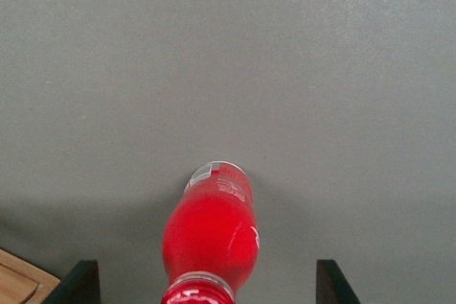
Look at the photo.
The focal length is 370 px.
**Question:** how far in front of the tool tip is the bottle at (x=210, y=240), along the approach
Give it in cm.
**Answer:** 0.8

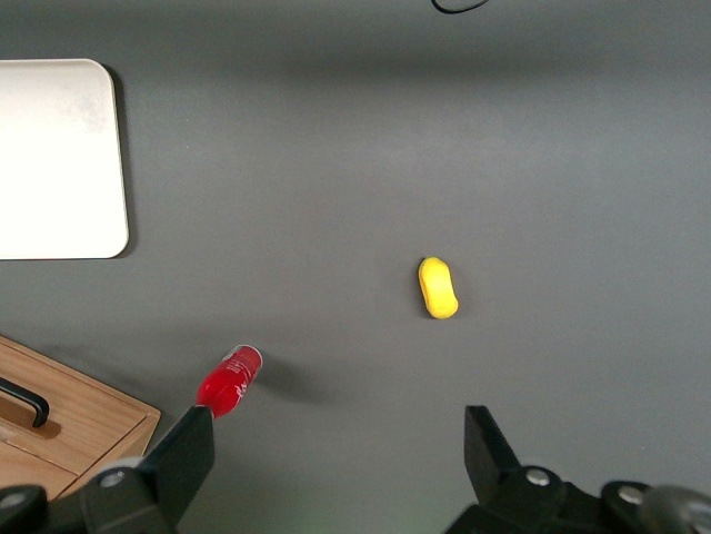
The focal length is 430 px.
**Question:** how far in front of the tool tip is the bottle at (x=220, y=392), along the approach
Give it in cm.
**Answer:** 33.1

